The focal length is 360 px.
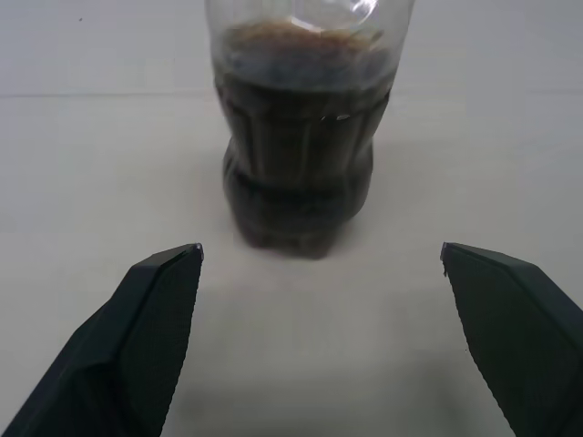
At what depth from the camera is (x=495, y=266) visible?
78mm

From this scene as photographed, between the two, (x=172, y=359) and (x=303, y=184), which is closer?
(x=172, y=359)

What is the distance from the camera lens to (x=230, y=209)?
0.466 feet

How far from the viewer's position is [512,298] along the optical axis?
7.2cm

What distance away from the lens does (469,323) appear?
0.087m

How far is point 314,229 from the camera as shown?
129 millimetres

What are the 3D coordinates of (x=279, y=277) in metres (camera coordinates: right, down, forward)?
(-0.004, 0.020, 0.127)

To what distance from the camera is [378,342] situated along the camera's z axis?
0.102 meters

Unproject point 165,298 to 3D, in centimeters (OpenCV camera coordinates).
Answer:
(-2.6, 1.6, 7.4)

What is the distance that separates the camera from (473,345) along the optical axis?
85mm

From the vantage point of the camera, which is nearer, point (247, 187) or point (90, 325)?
point (90, 325)

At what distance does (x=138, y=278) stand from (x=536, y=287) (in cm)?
7.8

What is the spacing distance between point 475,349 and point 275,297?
2.37 inches

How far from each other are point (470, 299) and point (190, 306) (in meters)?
0.068

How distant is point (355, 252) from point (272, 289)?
34 mm

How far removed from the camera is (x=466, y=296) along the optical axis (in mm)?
88

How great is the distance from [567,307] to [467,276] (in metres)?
0.025

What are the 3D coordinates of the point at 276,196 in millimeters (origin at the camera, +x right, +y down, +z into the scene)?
(-5, -8, 119)

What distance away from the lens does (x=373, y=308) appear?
113 mm

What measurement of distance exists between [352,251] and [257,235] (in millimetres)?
36
